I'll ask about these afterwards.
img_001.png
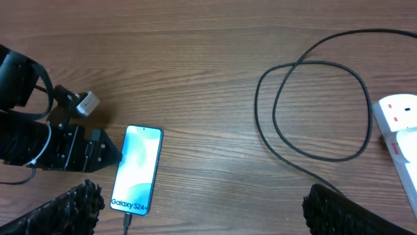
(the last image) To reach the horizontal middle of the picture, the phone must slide right.
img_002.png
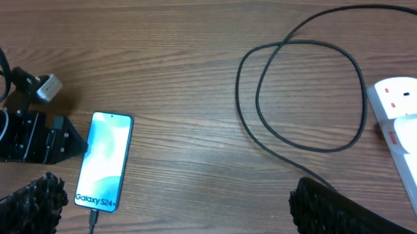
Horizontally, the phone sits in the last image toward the left.
